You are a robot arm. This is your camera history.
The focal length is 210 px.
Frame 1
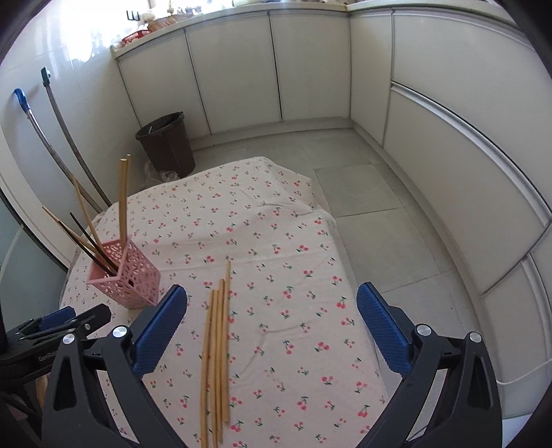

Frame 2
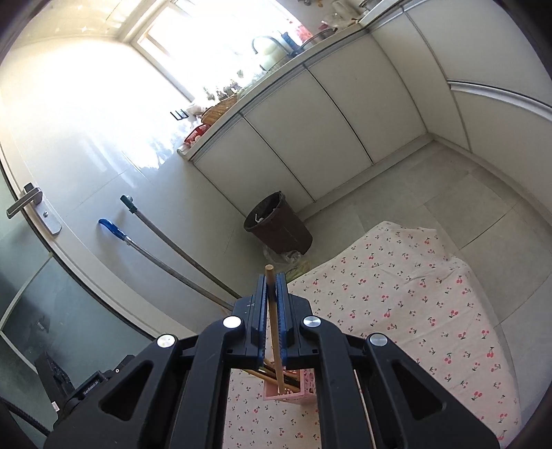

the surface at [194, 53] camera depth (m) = 1.215
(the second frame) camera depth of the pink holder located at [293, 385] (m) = 0.282
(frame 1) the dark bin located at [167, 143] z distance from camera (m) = 0.816
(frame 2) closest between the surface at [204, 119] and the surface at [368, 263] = surface at [368, 263]
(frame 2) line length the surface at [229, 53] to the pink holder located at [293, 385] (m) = 1.922
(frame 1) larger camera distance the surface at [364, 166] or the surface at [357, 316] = surface at [364, 166]
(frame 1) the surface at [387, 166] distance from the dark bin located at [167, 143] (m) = 1.018
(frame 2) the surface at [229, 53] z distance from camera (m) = 1.225
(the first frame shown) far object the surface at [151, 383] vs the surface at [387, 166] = surface at [387, 166]
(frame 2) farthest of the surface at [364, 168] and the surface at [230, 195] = surface at [230, 195]
